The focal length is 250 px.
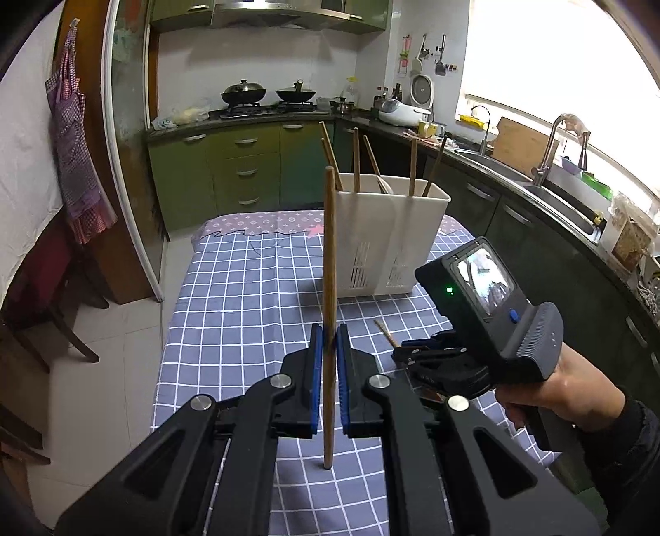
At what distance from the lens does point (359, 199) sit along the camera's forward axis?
252mm

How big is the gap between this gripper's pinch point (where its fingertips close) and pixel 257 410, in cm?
7.0

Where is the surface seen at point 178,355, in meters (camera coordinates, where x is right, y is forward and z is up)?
(-0.180, 0.257, -0.103)

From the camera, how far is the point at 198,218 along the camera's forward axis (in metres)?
1.629

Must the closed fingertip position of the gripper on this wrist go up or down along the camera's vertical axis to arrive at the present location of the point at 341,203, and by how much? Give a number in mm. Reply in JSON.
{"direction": "up", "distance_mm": 103}

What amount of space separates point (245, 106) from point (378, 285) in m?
1.807

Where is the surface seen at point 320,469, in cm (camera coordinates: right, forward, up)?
(-0.6, 18.2, -18.5)

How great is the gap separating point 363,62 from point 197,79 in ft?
4.677

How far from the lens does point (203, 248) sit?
423 mm

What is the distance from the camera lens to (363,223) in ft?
0.901

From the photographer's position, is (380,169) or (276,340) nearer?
(276,340)

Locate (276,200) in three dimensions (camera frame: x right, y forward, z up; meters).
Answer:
(-0.383, 1.837, 0.524)

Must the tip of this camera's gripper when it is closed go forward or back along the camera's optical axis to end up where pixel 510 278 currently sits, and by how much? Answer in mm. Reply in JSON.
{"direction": "forward", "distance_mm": 42}

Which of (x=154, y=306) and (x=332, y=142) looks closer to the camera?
(x=154, y=306)

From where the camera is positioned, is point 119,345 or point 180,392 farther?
point 119,345

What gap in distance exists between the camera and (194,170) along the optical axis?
1392mm

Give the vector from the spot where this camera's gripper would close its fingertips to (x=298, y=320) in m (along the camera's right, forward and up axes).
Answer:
(-0.036, 0.190, -0.030)

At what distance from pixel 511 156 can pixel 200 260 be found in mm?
1483

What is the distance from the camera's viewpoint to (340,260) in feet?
1.013

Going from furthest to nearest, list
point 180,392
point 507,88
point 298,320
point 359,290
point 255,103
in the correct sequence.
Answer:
1. point 255,103
2. point 507,88
3. point 359,290
4. point 298,320
5. point 180,392

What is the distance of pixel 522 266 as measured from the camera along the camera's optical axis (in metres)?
0.713

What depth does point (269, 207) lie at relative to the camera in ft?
6.048

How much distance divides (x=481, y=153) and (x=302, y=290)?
1327mm

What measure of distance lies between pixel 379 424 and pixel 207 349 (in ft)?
0.873

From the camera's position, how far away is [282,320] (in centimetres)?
31.8

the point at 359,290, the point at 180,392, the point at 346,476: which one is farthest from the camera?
the point at 359,290

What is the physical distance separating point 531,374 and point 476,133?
1.624m
